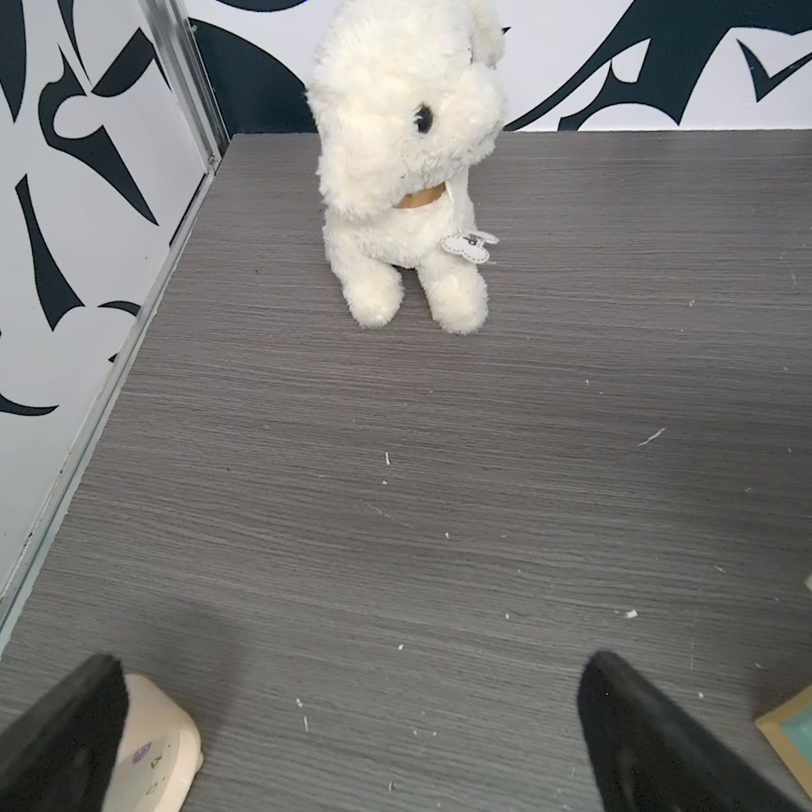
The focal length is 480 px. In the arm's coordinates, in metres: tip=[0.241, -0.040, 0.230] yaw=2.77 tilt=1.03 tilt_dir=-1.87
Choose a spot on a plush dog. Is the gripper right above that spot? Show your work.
Plush dog: pixel (402, 148)
Going straight down, the gripper lands at: (388, 713)
Error right in the image ≈ 0.028 m
Error up in the image ≈ 0.248 m
Image right, in the arm's axes = (cos(yaw), sin(yaw)) = (cos(2.77), sin(2.77)) = (-0.932, 0.363)
Image up, in the arm's axes = (-sin(yaw), cos(yaw)) = (-0.363, -0.932)
Move = error right × image right + error up × image up = 0.028 × (-0.932, 0.363) + 0.248 × (-0.363, -0.932) = (-0.116, -0.221) m
New position = tip + move = (0.241, -0.040) + (-0.116, -0.221) = (0.125, -0.261) m
Distance to move = √((-0.116)² + (-0.221)²) = 0.250 m
Lined up (within 0.02 m)? 0.250 ≥ 0.02, so no
